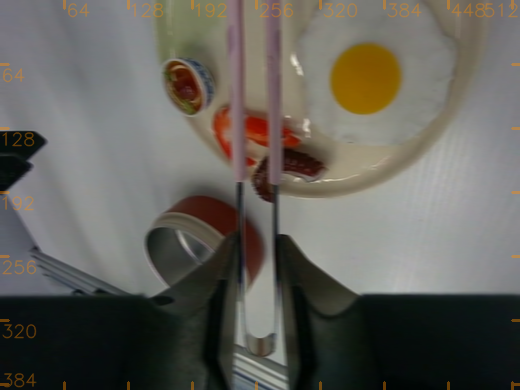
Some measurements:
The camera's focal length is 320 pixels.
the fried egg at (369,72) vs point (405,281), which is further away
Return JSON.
{"answer": "point (405,281)"}
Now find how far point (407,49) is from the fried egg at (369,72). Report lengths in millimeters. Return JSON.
{"answer_mm": 22}
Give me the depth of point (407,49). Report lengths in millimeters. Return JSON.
{"answer_mm": 165}
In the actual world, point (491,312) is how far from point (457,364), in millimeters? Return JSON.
{"answer_mm": 7}
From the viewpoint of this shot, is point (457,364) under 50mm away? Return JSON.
{"answer": true}
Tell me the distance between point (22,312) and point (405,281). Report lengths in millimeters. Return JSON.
{"answer_mm": 276}
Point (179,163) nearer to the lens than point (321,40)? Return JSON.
{"answer": false}
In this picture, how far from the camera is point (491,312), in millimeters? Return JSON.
{"answer_mm": 33}
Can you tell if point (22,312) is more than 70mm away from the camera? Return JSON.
{"answer": false}
